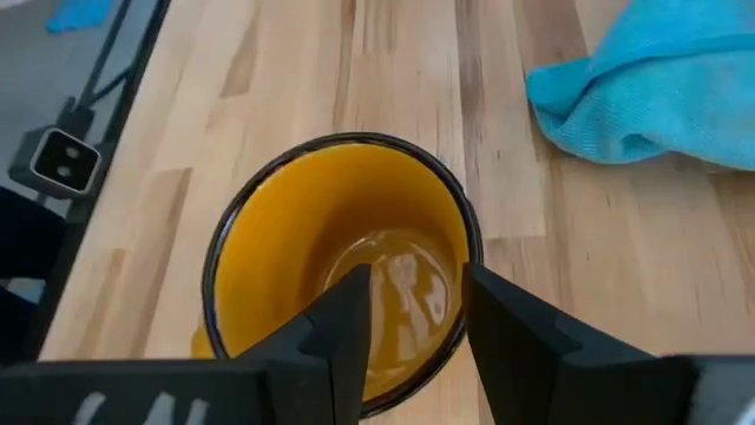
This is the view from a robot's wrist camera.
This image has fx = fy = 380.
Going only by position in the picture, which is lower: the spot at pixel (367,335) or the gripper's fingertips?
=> the spot at pixel (367,335)
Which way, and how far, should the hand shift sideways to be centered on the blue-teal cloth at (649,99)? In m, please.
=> right by 0.121 meters
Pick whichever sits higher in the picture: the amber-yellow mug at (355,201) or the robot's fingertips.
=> the amber-yellow mug at (355,201)
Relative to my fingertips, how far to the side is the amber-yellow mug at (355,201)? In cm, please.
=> left by 2.5 centimeters
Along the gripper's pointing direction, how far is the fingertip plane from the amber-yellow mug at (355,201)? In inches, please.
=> approximately 3.2 inches
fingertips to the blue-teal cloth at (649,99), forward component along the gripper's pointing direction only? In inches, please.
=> approximately 4.0 inches
